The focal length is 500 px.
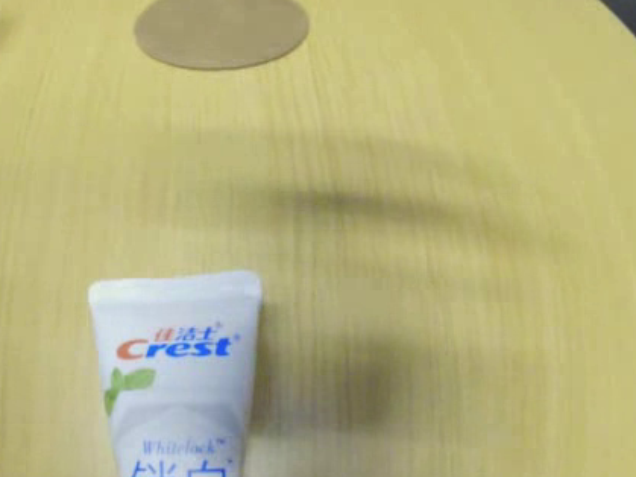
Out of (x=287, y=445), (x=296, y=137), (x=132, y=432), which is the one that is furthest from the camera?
(x=296, y=137)

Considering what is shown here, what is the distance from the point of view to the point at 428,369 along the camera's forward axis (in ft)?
0.516

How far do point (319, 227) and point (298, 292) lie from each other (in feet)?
0.095

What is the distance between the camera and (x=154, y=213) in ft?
0.566

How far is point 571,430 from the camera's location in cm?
15.4

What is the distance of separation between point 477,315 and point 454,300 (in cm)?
1.0

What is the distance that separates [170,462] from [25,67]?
0.747 feet

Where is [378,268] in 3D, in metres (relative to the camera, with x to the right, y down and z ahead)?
(0.021, 0.011, 0.171)

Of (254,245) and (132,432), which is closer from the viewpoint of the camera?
(132,432)

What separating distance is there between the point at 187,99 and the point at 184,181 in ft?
0.160

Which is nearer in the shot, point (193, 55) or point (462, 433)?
point (462, 433)

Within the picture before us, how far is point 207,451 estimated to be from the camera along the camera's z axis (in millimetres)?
99

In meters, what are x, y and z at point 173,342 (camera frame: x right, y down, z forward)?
(-0.036, 0.029, 0.116)

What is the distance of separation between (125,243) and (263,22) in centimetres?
14.9

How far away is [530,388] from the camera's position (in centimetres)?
15.9

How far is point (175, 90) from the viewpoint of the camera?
0.201 m

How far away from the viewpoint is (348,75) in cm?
21.4

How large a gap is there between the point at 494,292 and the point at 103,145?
0.164 m

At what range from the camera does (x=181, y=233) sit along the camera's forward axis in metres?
0.170

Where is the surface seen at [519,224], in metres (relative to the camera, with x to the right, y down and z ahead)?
(0.082, -0.011, 0.188)

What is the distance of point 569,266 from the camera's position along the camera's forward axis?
0.183m

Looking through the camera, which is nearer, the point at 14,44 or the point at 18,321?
the point at 18,321

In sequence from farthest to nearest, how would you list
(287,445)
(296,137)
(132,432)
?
(296,137)
(287,445)
(132,432)
